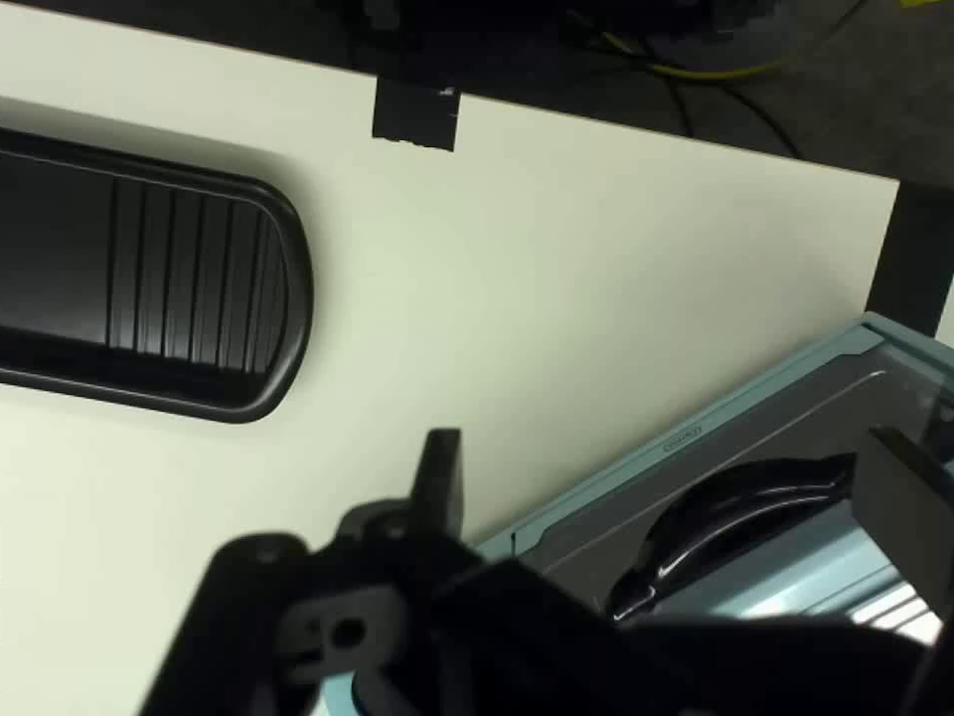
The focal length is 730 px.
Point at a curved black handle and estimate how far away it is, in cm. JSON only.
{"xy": [760, 495], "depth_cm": 30.4}
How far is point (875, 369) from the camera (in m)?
0.394
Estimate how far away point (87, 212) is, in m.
0.446
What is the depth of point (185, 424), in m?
0.492
